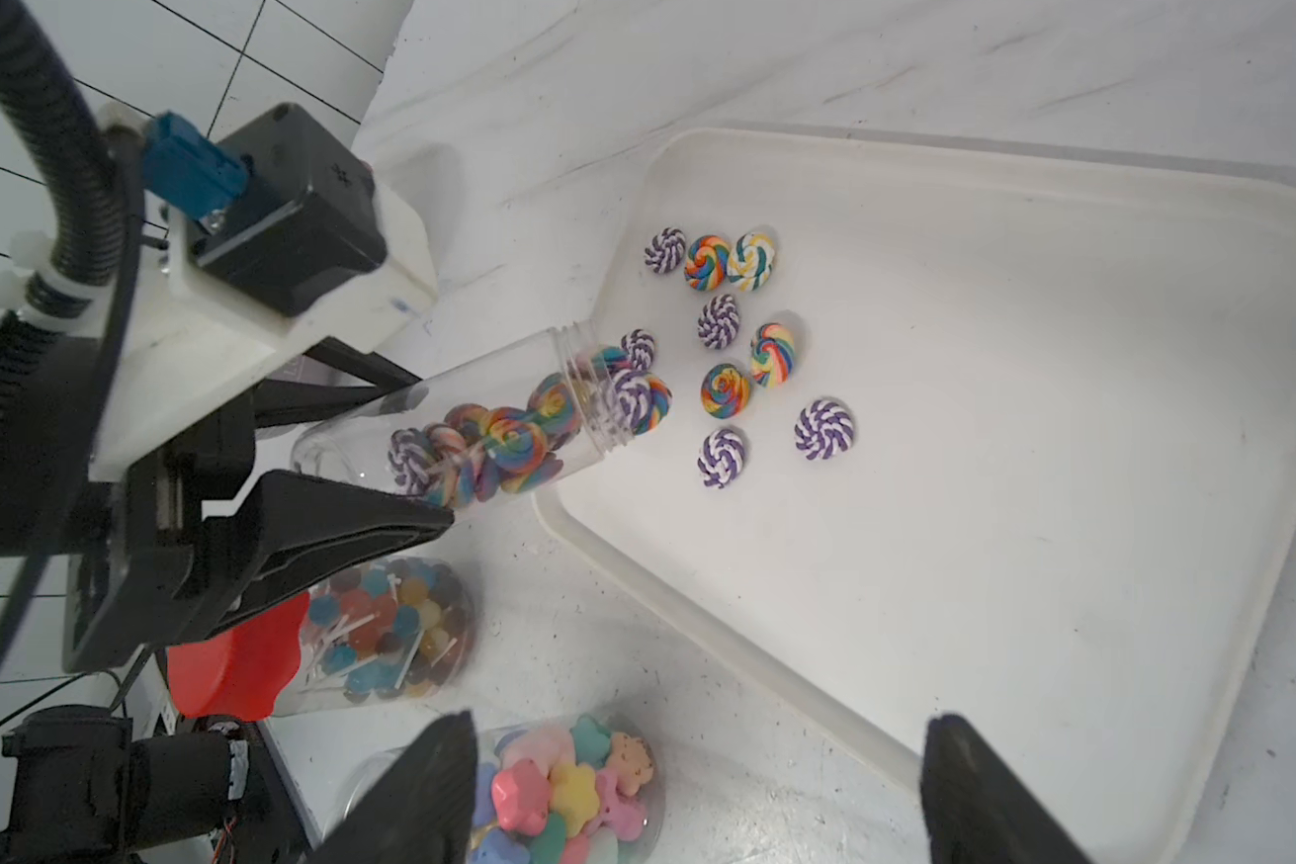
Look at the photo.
The span of the white tray from edge to edge is 0.304 m.
The distance between the camera and the white tray comes out to 0.235 m.
